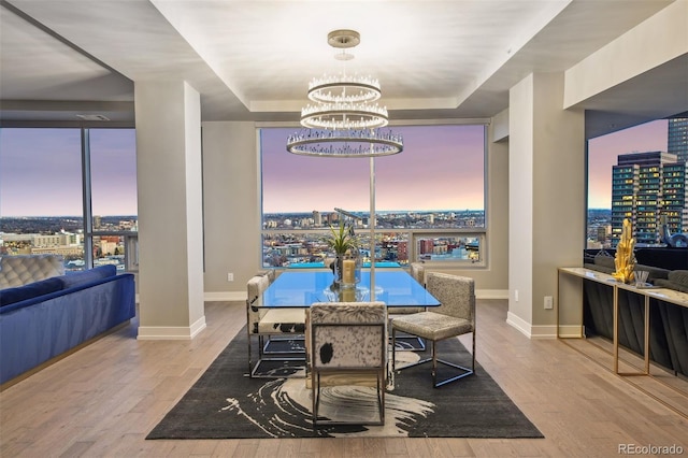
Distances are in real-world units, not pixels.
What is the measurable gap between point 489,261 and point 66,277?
5.49m

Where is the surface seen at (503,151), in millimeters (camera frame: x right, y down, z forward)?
(2436, -1189, 6441)

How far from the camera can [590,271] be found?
4.05 meters

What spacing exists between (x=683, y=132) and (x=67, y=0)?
281 inches

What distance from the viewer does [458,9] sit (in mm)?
3154

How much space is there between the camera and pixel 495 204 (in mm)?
6484

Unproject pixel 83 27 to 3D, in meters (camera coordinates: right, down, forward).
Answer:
(-1.90, -1.47, 3.08)

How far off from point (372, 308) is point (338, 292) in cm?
82

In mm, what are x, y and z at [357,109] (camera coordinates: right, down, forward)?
(110, -977, 3441)

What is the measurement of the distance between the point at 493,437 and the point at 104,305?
3.98 meters

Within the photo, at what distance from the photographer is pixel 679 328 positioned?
3.02 metres

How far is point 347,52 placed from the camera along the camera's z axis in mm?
4059

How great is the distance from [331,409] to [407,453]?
0.67 m

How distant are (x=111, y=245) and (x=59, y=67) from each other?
119 inches

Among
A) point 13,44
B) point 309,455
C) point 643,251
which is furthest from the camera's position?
point 643,251

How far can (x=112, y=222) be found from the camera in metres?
6.53

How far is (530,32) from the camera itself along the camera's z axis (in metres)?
3.41

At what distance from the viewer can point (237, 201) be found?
644 cm

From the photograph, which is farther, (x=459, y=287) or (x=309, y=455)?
(x=459, y=287)

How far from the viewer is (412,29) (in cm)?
351

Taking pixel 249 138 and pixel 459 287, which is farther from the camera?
pixel 249 138

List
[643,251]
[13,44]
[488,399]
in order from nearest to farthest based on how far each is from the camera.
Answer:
[488,399] → [13,44] → [643,251]

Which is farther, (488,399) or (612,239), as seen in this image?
(612,239)
